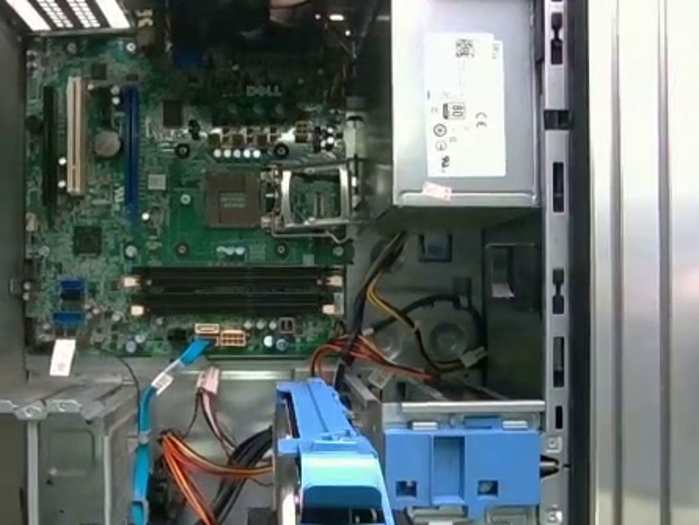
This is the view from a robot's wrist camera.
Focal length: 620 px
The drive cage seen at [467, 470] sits 0.323 metres from the camera.
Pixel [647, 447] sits 0.515 metres from the camera.
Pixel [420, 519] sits 0.327 metres from the camera.
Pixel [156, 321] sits 0.454 metres from the camera.
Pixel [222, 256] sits 0.467 metres from the camera.
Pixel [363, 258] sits 0.488 metres from the camera.
